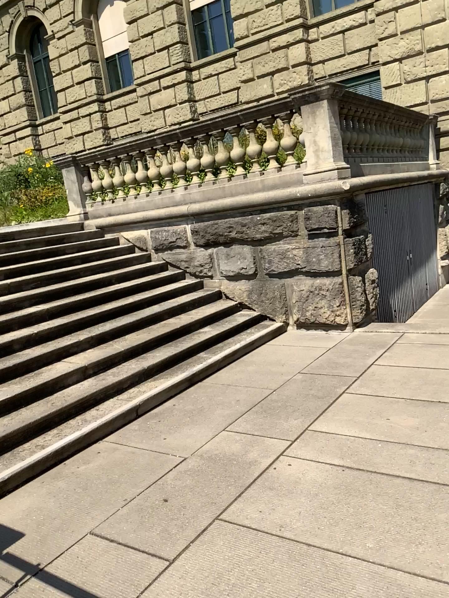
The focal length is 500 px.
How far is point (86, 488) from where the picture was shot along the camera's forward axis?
3.16m

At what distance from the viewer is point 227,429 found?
12.3 ft

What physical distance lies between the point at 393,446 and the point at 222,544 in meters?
1.35

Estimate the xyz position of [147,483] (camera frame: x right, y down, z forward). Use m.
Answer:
(-0.48, 1.20, 3.12)

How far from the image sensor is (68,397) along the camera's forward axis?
4.28 metres

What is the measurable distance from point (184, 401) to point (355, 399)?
149cm

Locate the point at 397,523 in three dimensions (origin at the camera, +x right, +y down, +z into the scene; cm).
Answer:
(85, 112, 242)

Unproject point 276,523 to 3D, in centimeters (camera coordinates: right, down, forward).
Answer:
(27, 118, 255)

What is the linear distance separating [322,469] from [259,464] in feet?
1.32

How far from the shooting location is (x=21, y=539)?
2730mm

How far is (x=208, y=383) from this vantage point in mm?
4887

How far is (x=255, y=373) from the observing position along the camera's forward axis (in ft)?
16.3

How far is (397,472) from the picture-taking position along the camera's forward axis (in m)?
2.88

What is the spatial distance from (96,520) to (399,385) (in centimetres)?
267

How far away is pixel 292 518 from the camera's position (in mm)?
2564

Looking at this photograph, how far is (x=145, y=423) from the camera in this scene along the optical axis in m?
4.04
